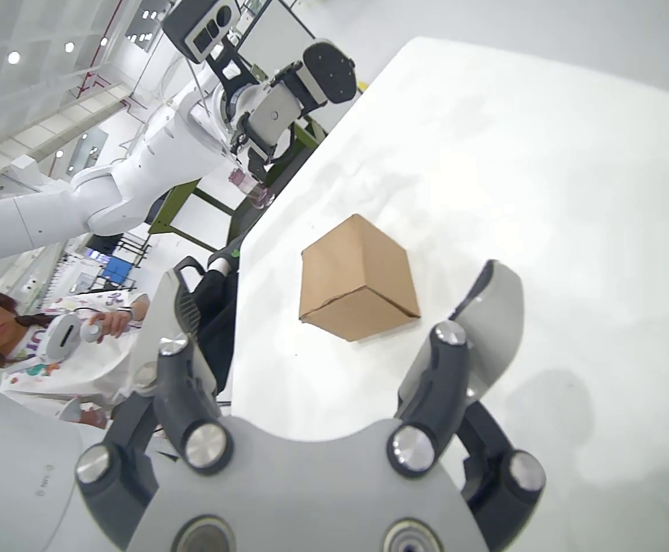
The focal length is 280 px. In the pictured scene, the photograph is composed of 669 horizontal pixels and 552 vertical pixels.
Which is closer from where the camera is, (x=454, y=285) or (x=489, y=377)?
(x=489, y=377)

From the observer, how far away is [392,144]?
0.395m

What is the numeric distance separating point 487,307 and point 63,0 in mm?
7271

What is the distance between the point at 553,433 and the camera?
168mm

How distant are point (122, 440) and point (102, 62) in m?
8.041

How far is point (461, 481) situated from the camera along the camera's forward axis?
19.1 centimetres

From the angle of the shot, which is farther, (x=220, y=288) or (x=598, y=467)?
(x=220, y=288)

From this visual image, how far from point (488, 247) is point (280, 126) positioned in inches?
9.24

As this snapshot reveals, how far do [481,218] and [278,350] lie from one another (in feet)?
1.043

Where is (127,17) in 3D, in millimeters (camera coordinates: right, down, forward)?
(-4098, -5102, 4509)

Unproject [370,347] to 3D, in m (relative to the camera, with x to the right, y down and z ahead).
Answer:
(0.036, 0.075, 0.296)

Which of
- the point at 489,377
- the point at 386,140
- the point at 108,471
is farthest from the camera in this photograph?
the point at 386,140

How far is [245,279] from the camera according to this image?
1.972 feet

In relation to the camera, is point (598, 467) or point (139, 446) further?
point (598, 467)

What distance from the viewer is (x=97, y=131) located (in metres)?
4.856

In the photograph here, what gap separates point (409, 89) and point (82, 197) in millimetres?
583

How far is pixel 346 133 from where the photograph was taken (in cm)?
52.1

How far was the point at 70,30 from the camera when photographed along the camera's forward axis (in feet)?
13.131

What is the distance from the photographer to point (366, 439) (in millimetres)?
64

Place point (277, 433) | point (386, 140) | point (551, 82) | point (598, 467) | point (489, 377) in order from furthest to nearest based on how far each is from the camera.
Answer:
point (386, 140)
point (277, 433)
point (551, 82)
point (598, 467)
point (489, 377)

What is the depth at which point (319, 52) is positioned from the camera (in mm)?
221

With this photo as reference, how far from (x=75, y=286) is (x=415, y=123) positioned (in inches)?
235.17

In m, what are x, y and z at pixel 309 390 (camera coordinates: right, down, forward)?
(-0.032, 0.137, 0.337)
